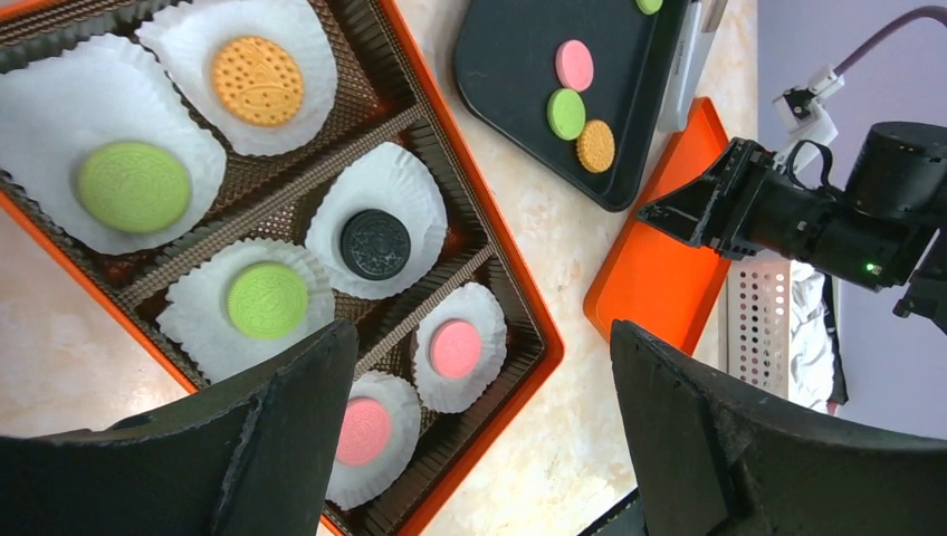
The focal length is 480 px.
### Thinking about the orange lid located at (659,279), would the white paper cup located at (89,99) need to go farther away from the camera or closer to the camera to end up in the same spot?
Farther.

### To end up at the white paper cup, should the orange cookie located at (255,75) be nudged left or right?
Left.

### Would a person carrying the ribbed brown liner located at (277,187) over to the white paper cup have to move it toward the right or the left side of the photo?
Left.

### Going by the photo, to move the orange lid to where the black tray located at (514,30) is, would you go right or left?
Left.

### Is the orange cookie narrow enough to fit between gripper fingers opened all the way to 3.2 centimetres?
No.

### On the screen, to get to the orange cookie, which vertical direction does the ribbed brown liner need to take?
Up.

